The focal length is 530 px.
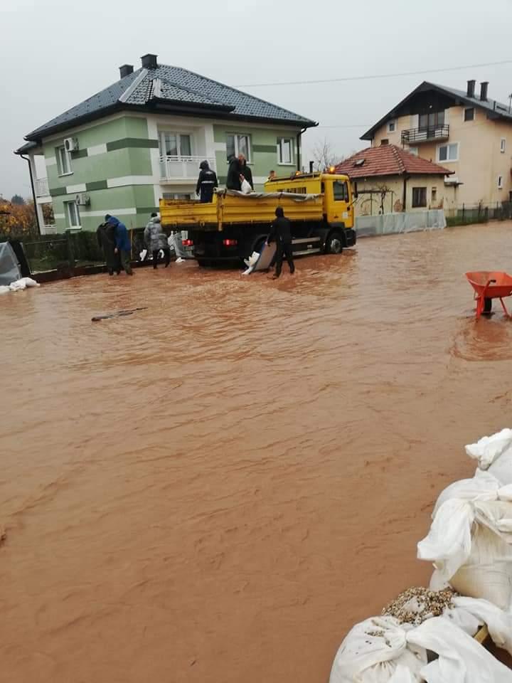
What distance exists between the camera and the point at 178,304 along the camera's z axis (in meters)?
10.7

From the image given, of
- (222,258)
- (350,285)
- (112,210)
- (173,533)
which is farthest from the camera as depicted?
(112,210)

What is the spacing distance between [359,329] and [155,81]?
62.5 ft

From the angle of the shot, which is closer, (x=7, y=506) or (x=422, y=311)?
(x=7, y=506)

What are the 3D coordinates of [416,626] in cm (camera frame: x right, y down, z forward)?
(63, 111, 207)

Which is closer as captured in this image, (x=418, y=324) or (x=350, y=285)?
(x=418, y=324)

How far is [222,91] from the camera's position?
2506cm

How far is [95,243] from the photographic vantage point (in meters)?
18.9

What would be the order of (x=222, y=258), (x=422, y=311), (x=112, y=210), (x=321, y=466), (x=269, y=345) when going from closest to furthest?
(x=321, y=466) < (x=269, y=345) < (x=422, y=311) < (x=222, y=258) < (x=112, y=210)

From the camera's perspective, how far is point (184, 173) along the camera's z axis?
2195 centimetres

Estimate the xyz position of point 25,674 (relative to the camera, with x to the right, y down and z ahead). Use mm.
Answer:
(-997, 1444, 2301)

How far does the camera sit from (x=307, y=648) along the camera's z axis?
7.70 ft

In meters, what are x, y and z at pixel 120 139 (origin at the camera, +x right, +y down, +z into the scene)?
(-5.32, -7.94, 20.83)

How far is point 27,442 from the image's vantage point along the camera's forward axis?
15.1ft

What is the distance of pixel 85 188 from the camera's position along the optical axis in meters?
23.4

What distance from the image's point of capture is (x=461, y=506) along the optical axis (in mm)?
2348

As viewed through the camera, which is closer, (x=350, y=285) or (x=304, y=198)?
(x=350, y=285)

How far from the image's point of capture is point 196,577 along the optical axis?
2830 millimetres

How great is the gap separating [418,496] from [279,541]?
1.00 metres

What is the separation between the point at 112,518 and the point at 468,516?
2183 millimetres

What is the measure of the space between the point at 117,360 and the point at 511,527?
548 centimetres

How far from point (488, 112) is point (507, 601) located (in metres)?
42.6

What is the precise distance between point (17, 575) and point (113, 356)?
4365 mm
